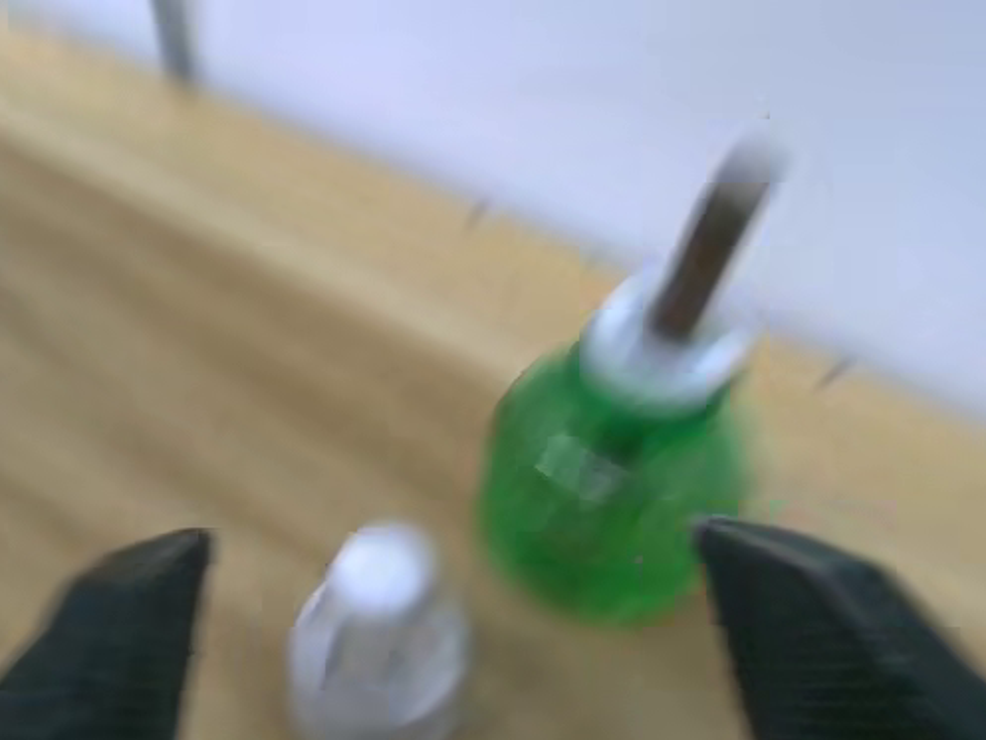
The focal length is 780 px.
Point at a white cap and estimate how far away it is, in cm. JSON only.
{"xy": [651, 370], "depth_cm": 11.3}
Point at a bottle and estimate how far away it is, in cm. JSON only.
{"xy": [377, 667], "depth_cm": 12.5}
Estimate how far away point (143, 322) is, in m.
0.21
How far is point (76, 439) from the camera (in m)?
0.18
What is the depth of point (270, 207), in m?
0.24
